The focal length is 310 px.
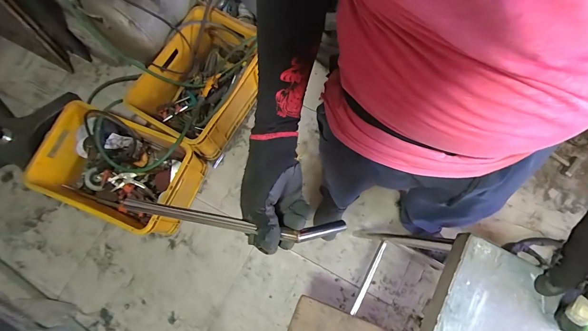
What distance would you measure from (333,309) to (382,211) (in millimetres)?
652

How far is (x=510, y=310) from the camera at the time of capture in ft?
1.396

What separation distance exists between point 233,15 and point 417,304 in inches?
57.77

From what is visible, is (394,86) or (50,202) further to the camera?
(50,202)

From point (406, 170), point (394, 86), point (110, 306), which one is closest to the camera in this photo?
point (394, 86)

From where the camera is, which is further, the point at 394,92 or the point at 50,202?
the point at 50,202

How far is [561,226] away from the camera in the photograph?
4.281ft

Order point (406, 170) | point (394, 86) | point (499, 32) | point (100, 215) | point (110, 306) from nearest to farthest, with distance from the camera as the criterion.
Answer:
1. point (499, 32)
2. point (394, 86)
3. point (406, 170)
4. point (100, 215)
5. point (110, 306)

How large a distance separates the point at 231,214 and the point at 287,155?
918mm

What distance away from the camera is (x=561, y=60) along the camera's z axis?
0.221 metres

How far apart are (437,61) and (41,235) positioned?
1.682 metres

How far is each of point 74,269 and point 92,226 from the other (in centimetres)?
18.7

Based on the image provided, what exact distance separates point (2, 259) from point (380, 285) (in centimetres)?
159.5

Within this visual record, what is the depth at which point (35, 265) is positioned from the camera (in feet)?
4.303

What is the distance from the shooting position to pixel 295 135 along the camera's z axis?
42.9 centimetres

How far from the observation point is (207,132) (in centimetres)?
117.0

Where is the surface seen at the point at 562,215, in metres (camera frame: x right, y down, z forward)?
(1.157, 0.216, 1.317)

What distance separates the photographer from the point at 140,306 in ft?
4.115

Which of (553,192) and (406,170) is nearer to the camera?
(406,170)

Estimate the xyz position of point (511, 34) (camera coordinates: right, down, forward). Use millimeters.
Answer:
(146, -88, 205)

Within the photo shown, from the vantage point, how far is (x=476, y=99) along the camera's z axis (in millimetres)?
268

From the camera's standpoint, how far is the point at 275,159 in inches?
15.95

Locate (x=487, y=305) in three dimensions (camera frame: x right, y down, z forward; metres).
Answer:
(0.271, 0.195, 0.427)
